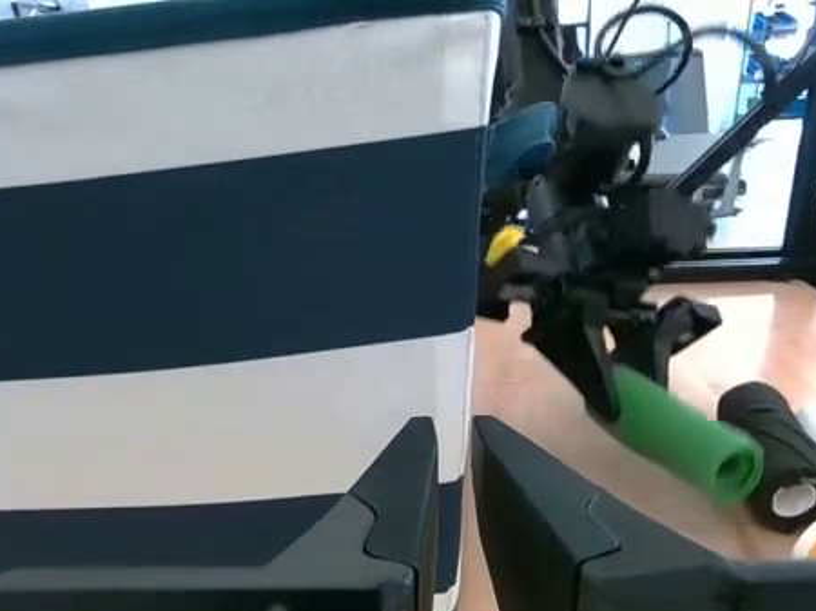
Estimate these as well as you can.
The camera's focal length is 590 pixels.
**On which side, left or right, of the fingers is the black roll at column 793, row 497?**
Right for the black roll at column 793, row 497.

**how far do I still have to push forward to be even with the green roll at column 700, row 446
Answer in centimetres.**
17.3 cm or so.

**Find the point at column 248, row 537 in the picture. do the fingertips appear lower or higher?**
In the picture, the fingertips appear higher than the point at column 248, row 537.

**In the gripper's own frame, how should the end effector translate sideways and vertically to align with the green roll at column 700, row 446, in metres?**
The gripper should go 0.152 m right and 0.107 m down.

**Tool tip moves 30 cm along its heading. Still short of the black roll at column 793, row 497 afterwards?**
no

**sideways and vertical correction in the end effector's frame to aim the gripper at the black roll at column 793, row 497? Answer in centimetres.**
The alignment correction needed for the black roll at column 793, row 497 in gripper coordinates is 20.2 cm right and 13.3 cm down.

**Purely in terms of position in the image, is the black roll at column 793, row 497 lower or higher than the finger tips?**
In the image, the black roll at column 793, row 497 appears lower than the finger tips.

